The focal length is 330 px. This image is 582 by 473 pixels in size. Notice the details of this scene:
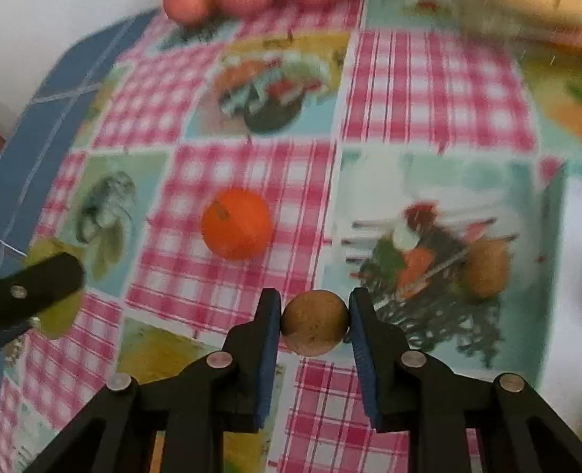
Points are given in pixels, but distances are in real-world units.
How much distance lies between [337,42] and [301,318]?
0.705ft

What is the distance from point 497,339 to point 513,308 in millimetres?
17

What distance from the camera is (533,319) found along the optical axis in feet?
0.416

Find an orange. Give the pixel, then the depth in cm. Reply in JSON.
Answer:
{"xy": [235, 223], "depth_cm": 16.1}

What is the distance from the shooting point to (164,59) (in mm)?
290

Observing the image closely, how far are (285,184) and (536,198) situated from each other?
14.6 cm

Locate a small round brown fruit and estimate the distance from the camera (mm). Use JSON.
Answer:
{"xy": [315, 322], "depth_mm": 112}

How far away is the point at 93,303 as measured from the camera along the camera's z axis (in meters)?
0.207

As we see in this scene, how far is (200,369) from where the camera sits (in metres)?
0.075

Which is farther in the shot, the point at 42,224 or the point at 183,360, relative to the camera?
the point at 42,224

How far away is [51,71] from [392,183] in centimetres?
64.0

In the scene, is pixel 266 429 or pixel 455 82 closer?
pixel 266 429

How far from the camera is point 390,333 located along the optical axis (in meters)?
0.090

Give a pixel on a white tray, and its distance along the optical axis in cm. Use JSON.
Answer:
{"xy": [581, 231], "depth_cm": 12.6}

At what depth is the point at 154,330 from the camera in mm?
185

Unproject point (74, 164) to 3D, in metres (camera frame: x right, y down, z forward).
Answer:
(-0.221, -0.069, 0.277)

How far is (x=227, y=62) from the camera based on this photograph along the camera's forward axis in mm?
252

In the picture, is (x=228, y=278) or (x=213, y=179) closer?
(x=228, y=278)

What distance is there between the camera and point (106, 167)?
0.835 ft

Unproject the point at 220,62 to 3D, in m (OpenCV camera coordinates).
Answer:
(-0.064, -0.151, 0.256)
